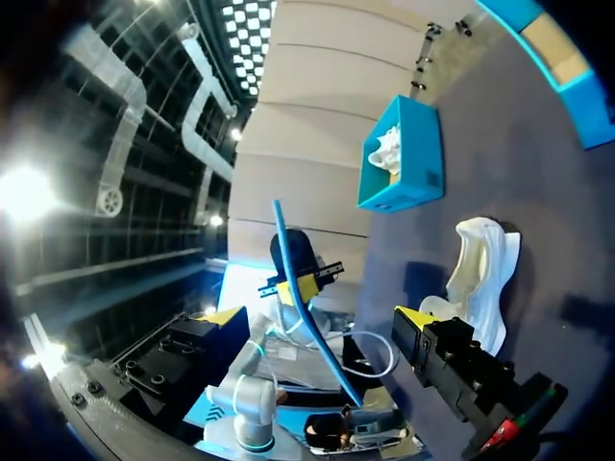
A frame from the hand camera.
How far off is the spot at (282, 167) from whoever took this picture?
About 1.86 m
Estimate depth: the spot at (169, 236).
About 4.10 m
Depth of the spot at (276, 130) from the viewer?
About 1.87 m
what depth is the spot at (374, 255) at
About 0.93 m
Identify whichever of the spot at (459, 121) and the spot at (287, 178) lies farther from the camera.
The spot at (287, 178)
What's the camera depth reading for the spot at (290, 156)?
About 1.82 m
